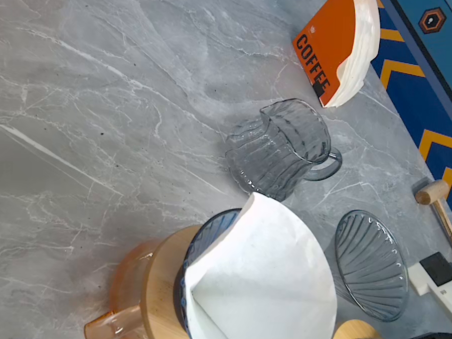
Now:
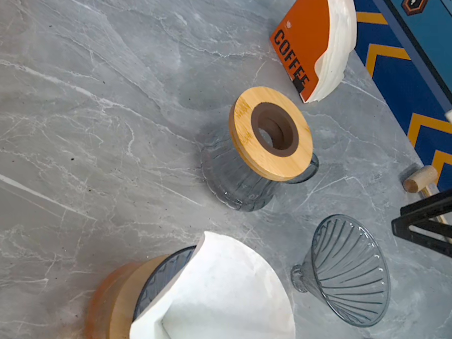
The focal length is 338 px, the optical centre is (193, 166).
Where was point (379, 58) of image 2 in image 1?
[393, 73]
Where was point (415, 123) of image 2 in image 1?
[426, 139]
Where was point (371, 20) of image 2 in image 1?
[387, 36]
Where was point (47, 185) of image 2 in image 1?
[76, 156]
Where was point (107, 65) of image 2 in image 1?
[138, 48]
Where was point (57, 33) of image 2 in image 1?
[93, 14]
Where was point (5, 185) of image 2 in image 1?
[37, 150]
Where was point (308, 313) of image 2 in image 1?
hidden
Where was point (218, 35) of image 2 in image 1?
[244, 34]
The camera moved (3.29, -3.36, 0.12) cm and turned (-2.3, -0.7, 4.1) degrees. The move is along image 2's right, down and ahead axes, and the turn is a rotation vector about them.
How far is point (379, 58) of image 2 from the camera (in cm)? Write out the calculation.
Match in image 1: (393, 73)
Lens distortion: small, but non-square pixels can throw off triangulation
Depth by eye ~ 72.6 cm
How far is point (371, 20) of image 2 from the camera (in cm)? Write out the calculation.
Match in image 1: (387, 36)
Lens distortion: small, but non-square pixels can throw off triangulation
Depth by eye ~ 71.7 cm
